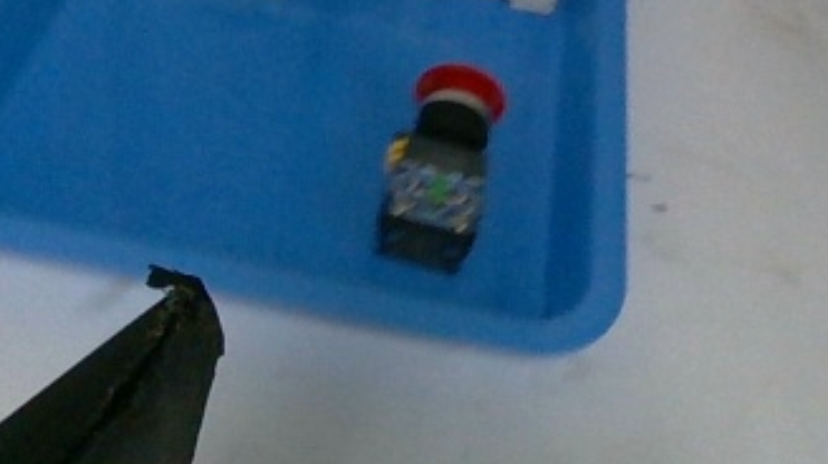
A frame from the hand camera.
Which side would I find the blue tray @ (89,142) on relative to my fingers, left or right? left
From the tips of the fingers, how far forward along the approach axis is the blue tray, in mm? Digits only. 244
